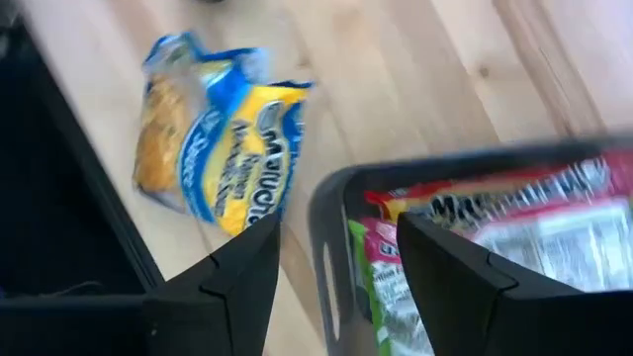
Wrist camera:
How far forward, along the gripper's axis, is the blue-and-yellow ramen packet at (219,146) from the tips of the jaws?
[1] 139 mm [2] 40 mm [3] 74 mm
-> 3
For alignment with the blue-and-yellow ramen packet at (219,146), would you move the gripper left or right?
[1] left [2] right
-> 1
